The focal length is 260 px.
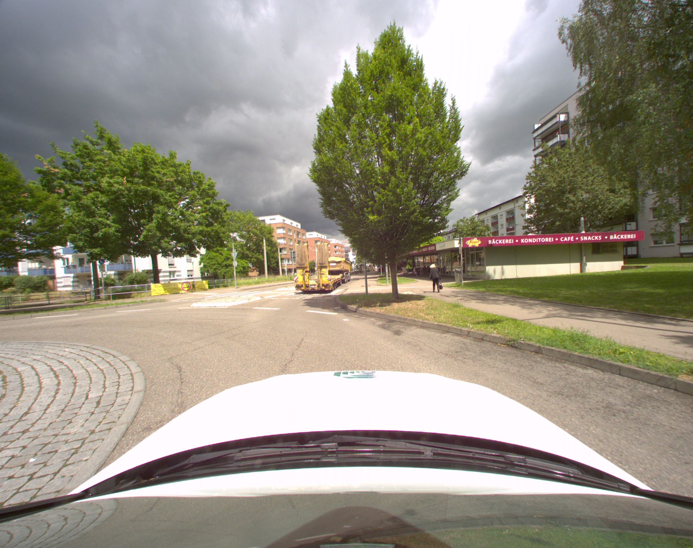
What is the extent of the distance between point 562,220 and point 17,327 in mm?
45807

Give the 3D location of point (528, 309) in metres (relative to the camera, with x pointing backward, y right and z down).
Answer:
(-7.54, 5.17, 1.06)

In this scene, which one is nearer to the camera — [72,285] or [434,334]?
[434,334]

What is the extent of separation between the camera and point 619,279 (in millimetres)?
12662

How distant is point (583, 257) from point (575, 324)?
67.2 ft

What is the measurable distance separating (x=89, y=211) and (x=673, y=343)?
27064mm

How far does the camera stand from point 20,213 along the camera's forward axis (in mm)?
12790

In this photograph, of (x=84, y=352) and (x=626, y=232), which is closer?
(x=84, y=352)

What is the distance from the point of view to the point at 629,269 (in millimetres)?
17927

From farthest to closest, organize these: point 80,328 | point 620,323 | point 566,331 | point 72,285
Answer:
point 72,285 → point 80,328 → point 620,323 → point 566,331

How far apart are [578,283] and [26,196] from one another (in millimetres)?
26777

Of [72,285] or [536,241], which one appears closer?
[536,241]

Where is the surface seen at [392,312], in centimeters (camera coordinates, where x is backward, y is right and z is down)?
(-855, 135, 130)

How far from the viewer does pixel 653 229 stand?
7.37 m

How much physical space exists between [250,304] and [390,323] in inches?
344

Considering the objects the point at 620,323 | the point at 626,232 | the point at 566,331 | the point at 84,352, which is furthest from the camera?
the point at 626,232

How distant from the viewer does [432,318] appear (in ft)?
24.0

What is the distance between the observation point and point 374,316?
29.5 ft

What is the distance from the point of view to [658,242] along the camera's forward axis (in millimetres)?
27553

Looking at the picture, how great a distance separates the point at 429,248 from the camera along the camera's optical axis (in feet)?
86.6

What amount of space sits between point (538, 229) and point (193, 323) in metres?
37.1

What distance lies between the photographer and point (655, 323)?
17.3 ft

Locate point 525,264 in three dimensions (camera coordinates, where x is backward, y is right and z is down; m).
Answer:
(-20.69, 13.87, -0.65)
